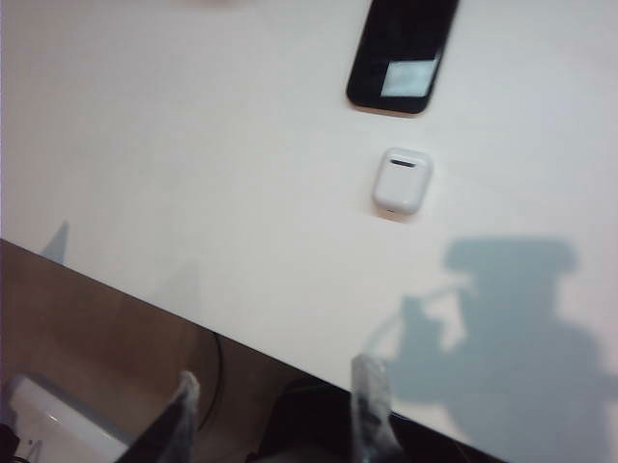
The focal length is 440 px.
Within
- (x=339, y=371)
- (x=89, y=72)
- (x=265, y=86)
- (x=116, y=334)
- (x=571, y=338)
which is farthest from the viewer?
(x=116, y=334)

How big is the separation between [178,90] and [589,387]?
1.646 ft

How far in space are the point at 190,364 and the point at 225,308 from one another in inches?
38.13

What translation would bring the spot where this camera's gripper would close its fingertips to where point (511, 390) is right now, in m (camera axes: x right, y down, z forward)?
(0.153, 0.080, 0.228)

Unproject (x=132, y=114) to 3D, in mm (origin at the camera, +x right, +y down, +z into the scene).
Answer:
(-227, -145, 551)

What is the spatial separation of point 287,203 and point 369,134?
10.3 cm

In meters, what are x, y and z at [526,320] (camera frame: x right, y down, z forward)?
(0.158, 0.068, 0.329)

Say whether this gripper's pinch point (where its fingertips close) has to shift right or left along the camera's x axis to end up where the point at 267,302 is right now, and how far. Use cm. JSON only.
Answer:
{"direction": "left", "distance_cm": 3.6}

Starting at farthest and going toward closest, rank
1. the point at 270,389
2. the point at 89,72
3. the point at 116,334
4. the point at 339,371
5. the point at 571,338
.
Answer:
the point at 116,334 > the point at 270,389 > the point at 89,72 > the point at 339,371 > the point at 571,338

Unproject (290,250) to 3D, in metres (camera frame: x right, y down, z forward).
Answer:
(-0.023, 0.019, 0.420)

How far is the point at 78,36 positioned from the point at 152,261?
0.378 meters

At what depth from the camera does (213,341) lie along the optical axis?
128.9 cm

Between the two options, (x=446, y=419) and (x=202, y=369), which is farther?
(x=202, y=369)

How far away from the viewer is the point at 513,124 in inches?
14.26

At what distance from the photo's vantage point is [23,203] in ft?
1.971

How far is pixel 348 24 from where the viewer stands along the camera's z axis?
449 millimetres

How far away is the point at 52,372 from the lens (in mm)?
1517

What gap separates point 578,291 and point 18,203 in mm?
668

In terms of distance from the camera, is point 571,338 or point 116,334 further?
point 116,334

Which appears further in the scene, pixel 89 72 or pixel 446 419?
pixel 89 72

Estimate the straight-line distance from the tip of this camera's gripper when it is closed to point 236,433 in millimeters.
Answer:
1244

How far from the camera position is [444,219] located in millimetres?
368

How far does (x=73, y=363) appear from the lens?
1.487m

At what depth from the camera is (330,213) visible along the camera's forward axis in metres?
0.412

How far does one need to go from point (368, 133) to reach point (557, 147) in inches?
6.19

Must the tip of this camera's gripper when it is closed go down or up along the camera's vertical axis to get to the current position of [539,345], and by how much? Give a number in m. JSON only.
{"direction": "down", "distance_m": 0.047}

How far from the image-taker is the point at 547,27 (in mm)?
367
